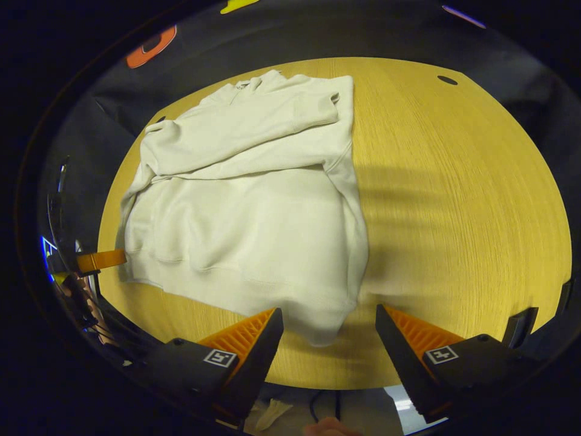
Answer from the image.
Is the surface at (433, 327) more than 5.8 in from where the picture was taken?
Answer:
No
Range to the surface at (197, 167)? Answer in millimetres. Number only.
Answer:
254
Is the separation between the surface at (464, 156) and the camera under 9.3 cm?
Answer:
No
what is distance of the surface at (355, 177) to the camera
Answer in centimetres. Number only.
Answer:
18.6
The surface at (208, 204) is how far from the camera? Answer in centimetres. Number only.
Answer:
22.3
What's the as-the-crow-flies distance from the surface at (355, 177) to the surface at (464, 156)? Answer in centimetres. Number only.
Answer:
16.4
